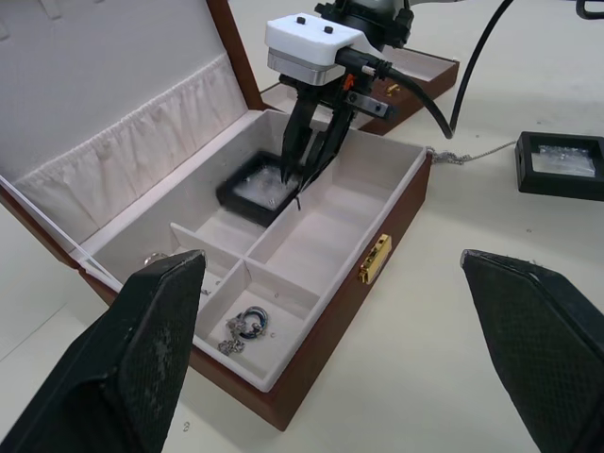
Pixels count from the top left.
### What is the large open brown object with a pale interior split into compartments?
It is a jewelry box.

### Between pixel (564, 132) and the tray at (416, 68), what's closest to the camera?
Pixel (564, 132)

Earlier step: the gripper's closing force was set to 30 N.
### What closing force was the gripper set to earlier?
The gripper's closing force was set to 30 N.

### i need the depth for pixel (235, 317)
26.8 cm

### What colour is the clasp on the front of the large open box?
The clasp is gold.

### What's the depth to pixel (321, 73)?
22.1 cm

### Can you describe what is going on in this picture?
A robot gripper holds a small black-framed case inside an open, divided jewelry box on a pale table, with another small black-framed case lying to the right.

